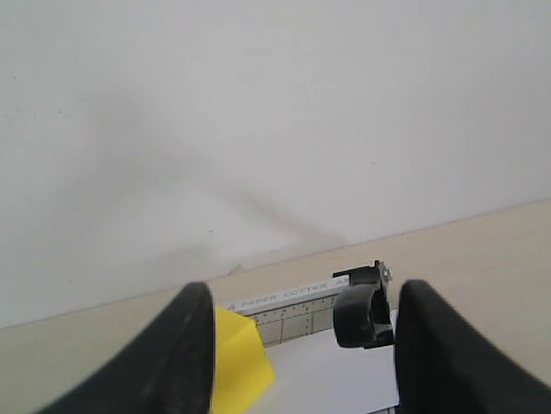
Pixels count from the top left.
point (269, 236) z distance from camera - 28.0 in
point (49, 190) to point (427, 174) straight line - 17.9 in
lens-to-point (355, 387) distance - 17.6 in
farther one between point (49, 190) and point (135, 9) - point (49, 190)
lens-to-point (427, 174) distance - 25.6 in
